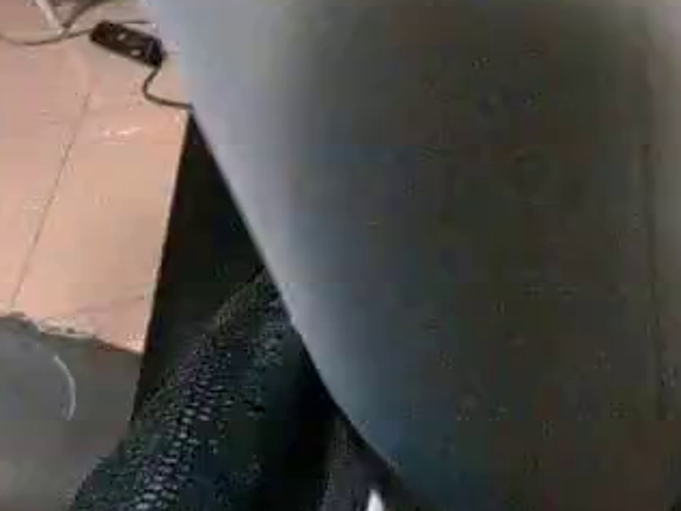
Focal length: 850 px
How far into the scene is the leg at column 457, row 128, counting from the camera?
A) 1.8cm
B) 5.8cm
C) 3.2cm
B

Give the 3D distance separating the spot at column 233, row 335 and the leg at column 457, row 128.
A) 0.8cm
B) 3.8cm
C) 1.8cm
B

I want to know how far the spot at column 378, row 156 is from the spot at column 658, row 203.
2.2cm

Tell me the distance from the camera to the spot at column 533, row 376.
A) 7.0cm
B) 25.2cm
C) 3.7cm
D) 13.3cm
A

